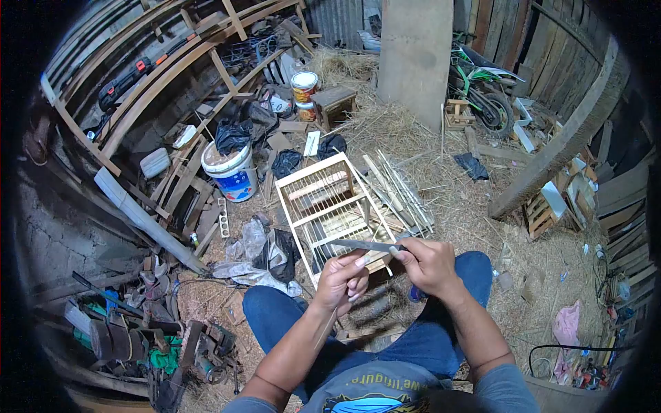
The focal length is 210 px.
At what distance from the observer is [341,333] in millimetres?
866

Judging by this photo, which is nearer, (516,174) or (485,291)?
(485,291)

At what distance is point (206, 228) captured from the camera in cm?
118.0

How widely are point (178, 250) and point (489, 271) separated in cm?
129.0

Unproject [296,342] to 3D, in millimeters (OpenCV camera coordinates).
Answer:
(-77, 238, 330)

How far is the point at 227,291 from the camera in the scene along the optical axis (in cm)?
95.6

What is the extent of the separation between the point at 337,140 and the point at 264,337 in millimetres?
1155

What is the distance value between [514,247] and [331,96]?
4.765 ft

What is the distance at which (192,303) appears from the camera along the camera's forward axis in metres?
0.855

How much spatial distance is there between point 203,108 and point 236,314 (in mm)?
1248

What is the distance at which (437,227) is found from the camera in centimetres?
105.0

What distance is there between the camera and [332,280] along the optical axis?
32.5 centimetres

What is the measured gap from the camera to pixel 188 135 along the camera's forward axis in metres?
0.919

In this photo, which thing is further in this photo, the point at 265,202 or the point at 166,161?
the point at 265,202

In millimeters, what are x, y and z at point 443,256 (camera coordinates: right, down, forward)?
(170, 72, 311)

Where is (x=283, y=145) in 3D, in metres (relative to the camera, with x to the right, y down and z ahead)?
(-0.378, -0.465, 1.386)

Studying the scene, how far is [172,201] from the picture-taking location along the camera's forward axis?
3.018ft

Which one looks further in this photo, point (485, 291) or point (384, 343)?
point (384, 343)

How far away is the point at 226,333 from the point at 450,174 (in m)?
1.508

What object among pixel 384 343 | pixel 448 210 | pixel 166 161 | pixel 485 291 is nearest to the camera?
pixel 485 291

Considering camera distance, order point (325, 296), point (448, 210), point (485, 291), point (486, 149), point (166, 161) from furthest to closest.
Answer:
point (486, 149) → point (448, 210) → point (166, 161) → point (485, 291) → point (325, 296)

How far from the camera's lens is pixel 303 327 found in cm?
33.5

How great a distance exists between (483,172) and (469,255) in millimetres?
906
